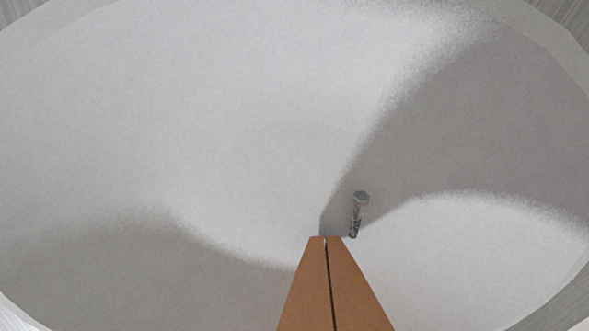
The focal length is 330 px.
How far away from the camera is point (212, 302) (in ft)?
0.407

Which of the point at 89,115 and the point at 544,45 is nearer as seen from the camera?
the point at 544,45

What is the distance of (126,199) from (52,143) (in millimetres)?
30

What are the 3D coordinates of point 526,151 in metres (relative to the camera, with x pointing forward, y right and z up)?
(0.071, 0.051, 0.003)

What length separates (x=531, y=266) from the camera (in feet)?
0.294

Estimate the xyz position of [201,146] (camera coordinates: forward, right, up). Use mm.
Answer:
(88, -25, 5)

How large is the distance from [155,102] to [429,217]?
0.086 meters

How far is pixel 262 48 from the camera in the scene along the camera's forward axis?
6.3 centimetres

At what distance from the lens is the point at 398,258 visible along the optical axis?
0.118 meters

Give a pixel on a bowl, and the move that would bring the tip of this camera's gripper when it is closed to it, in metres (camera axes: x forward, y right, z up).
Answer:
(272, 151), offset (-0.022, -0.016, 0.031)

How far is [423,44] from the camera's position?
0.186ft

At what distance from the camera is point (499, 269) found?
0.320 feet

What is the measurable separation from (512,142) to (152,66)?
0.076 m

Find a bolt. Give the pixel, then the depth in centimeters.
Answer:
(357, 211), 10.1 centimeters

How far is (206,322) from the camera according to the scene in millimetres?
123

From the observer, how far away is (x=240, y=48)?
6.2cm

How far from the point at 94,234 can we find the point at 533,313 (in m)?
0.200
